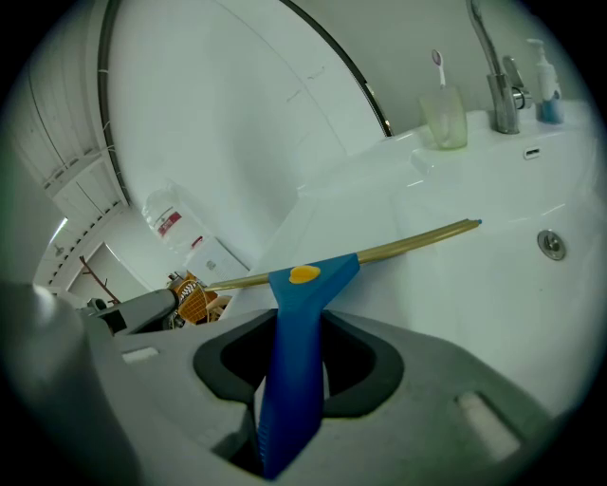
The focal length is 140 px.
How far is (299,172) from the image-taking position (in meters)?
0.374

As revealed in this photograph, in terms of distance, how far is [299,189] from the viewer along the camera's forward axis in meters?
0.391

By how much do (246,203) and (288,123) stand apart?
352 millimetres

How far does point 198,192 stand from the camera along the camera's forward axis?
24.68 inches

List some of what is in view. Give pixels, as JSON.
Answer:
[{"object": "long brass-coloured blade bar", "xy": [417, 240]}, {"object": "blue handle", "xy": [296, 361]}]

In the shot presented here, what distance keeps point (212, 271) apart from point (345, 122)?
106.3 centimetres

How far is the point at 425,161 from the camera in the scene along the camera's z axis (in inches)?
7.45

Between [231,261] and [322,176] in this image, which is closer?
[322,176]

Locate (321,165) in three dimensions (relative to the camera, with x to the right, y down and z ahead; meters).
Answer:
(0.046, -0.197, 0.339)

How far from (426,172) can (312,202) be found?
25.2 centimetres

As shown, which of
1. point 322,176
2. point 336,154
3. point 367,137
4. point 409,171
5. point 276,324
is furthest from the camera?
point 322,176

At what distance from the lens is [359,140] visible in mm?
264

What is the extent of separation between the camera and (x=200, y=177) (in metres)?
0.546

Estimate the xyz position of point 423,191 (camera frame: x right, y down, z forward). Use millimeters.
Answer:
(180, -77, 171)

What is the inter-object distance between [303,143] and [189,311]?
1.341m

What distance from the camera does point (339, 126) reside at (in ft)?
0.848

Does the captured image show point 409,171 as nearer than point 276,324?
No

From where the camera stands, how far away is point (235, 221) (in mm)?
670
